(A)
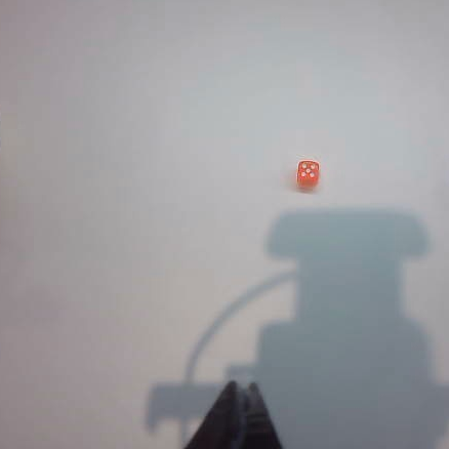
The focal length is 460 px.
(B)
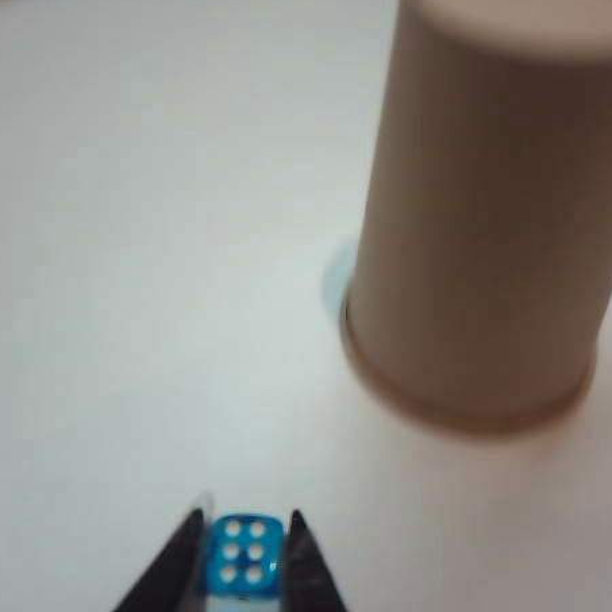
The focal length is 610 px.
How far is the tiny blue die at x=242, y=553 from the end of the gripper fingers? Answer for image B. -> approximately 0.3cm
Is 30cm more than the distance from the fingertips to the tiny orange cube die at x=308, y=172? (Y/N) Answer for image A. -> Y
